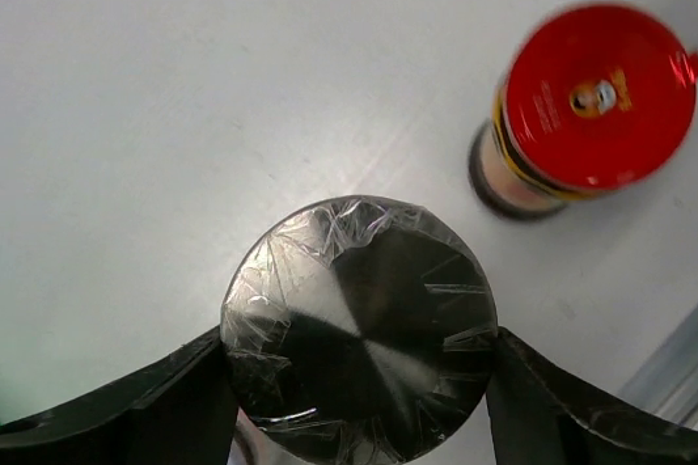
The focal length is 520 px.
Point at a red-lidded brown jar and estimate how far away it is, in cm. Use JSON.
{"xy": [595, 106], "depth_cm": 17.5}
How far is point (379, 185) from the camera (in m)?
0.313
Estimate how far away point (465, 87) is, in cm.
31.0
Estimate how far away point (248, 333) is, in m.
0.123
